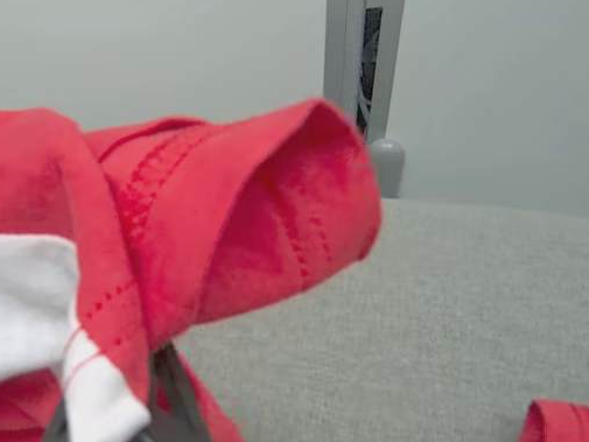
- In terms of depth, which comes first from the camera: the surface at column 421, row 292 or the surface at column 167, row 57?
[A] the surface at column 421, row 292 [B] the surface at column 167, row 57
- A
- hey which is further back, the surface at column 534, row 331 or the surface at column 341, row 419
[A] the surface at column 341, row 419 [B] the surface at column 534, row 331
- B
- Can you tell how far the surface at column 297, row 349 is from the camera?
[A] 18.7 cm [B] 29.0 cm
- B
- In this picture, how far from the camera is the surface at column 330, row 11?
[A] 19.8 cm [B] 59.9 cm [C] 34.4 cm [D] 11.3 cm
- B
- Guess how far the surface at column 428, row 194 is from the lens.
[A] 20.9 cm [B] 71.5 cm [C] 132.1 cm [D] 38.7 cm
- B
